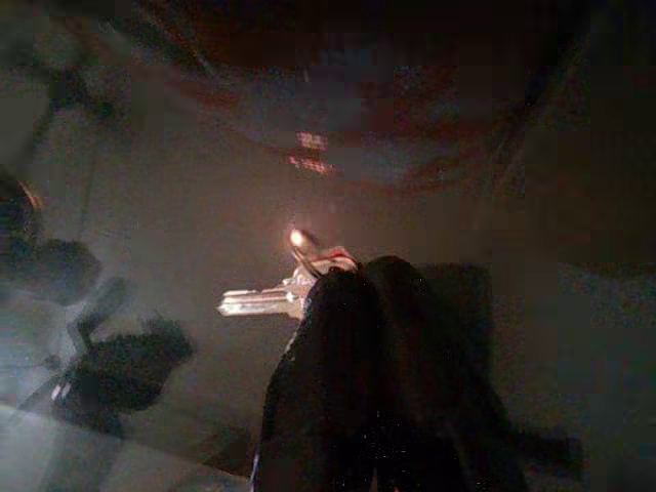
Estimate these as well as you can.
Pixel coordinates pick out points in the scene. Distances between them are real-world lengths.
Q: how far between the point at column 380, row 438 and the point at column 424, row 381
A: Approximately 1.1 centimeters
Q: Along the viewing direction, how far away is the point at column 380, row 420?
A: Approximately 6.2 centimeters
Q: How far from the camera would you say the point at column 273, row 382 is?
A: Approximately 6.8 centimeters
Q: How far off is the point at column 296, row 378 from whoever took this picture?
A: Approximately 6.3 centimeters
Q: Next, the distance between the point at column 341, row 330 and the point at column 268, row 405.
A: Approximately 1.6 centimeters
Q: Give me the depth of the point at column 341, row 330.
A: Approximately 6.8 centimeters
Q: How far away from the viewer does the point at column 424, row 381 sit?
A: Approximately 6.1 centimeters
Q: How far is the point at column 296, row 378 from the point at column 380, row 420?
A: Approximately 1.4 centimeters
